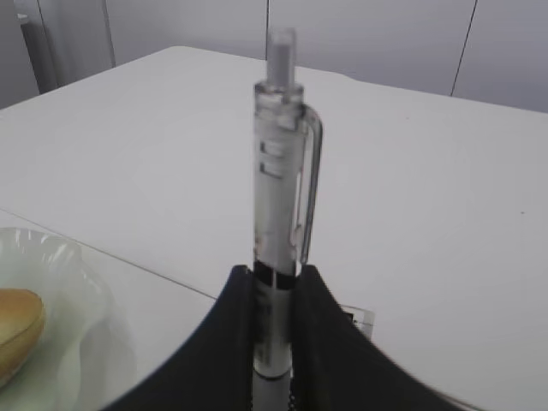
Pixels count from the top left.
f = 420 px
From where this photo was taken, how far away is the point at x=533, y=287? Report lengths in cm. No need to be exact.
36 cm.
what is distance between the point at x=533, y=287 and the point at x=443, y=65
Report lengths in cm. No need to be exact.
55 cm.
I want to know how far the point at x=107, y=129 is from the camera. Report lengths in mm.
610 mm.
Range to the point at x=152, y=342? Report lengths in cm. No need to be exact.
31 cm.
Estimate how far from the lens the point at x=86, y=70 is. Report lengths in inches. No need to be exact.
50 in.
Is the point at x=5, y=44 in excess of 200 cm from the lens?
No.
